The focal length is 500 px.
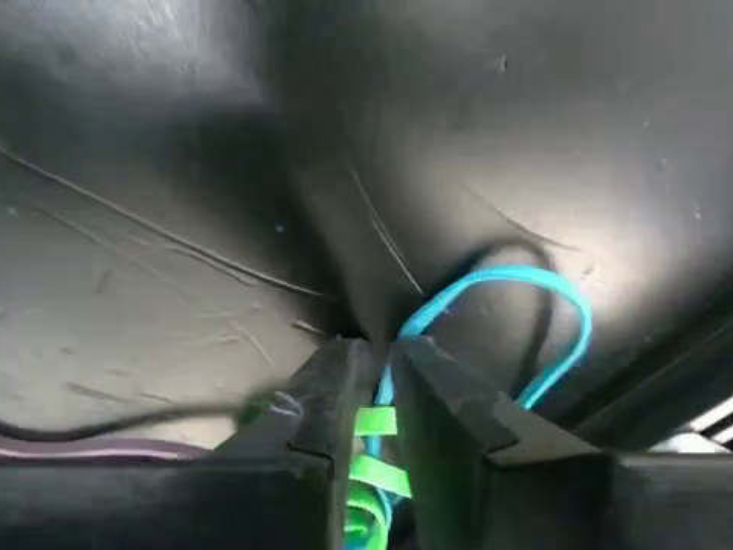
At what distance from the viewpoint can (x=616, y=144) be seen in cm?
9.8

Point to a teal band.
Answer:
(518, 330)

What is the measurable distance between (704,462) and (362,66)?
6.8cm

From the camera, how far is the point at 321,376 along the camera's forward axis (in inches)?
3.15

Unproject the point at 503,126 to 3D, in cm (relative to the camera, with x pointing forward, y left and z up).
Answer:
(9.1, -2.4, 2.7)

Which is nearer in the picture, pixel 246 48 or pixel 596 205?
pixel 246 48

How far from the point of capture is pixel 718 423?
14.9cm

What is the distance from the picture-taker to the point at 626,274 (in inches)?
4.75

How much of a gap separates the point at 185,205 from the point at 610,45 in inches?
3.08

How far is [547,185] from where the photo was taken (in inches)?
3.96

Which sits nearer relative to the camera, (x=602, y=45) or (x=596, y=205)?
(x=602, y=45)

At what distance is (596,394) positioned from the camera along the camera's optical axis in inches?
5.79

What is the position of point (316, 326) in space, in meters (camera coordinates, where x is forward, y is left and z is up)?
(0.111, 0.011, -0.011)

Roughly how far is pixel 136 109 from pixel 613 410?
146mm

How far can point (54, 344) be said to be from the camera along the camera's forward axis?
0.100 m

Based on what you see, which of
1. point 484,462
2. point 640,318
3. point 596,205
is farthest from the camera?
point 640,318

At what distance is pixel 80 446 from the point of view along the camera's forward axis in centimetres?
11.9

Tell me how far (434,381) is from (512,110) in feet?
0.162
